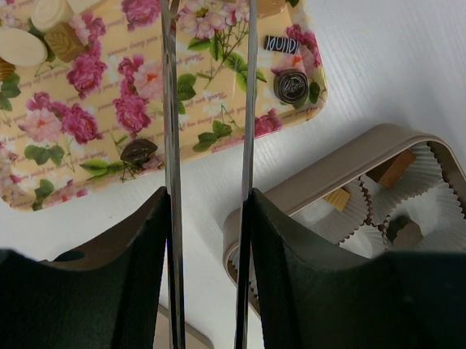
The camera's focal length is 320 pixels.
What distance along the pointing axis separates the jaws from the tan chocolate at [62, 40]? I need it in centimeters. The forward offset of the tan chocolate at [62, 40] from the gripper's fingertips along the approach axis is 14.1cm.
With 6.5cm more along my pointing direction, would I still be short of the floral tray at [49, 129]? yes
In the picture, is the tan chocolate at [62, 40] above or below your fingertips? In the picture, the tan chocolate at [62, 40] is above the fingertips.
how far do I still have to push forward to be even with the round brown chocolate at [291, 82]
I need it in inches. The fingertips would draw level with the round brown chocolate at [291, 82] after a forward move of 4.7in.
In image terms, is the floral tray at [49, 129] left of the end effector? yes
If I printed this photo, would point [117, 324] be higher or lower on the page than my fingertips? Point [117, 324] is lower in the photo.
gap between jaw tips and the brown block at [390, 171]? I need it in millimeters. The gap between the jaw tips and the brown block at [390, 171] is about 178mm.
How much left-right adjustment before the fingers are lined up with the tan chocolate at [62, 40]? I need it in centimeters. The lateral move that lines the hand up with the tan chocolate at [62, 40] is 11.2cm left.
